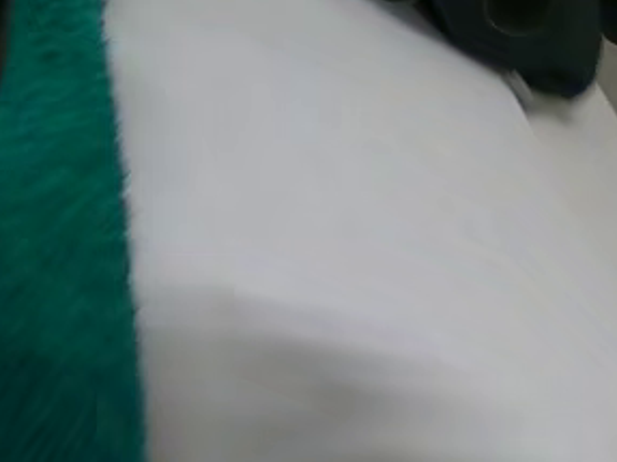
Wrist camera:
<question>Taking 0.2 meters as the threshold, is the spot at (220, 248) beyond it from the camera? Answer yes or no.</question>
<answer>yes</answer>
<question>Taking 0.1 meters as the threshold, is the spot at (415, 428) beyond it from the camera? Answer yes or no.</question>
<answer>yes</answer>
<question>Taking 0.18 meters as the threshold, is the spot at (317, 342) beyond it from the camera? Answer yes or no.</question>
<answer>yes</answer>
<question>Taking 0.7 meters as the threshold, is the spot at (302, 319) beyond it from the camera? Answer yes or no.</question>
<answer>no</answer>
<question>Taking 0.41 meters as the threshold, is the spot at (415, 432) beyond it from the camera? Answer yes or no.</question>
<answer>no</answer>
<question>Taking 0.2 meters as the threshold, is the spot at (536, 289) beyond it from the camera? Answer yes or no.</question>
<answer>yes</answer>
